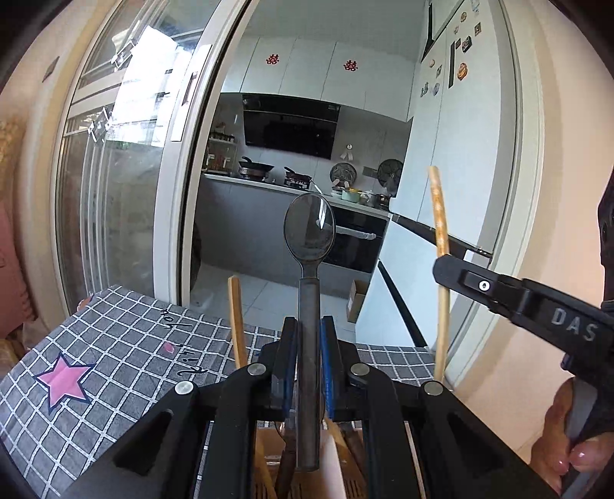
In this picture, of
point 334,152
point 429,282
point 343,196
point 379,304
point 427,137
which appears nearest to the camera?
point 429,282

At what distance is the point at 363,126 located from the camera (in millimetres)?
1964

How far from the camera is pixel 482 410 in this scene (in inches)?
13.61

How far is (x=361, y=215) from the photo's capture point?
5.786 ft

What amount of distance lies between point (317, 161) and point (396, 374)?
2.102 metres

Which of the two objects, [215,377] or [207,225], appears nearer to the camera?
[215,377]

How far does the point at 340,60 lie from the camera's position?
1.474 m

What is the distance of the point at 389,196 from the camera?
1982mm

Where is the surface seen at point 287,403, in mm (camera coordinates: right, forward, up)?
(-8, 72, -49)

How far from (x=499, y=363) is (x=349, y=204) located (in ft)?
5.054

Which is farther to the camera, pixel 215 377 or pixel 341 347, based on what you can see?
pixel 215 377

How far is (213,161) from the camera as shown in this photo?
2.108 m

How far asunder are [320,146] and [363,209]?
821mm

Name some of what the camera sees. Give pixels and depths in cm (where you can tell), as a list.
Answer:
- grey checked cloth (115, 346): 27.4 cm
- white fridge (453, 192): 57.7 cm
- glass sliding door (127, 173)
- dark metal spoon (309, 238): 14.7 cm

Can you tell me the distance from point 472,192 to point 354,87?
1.676 m

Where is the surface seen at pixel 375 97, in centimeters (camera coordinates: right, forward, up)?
(54.6, 155.9, 136.3)

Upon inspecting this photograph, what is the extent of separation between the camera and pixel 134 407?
197 millimetres

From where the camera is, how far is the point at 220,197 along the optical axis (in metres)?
1.809
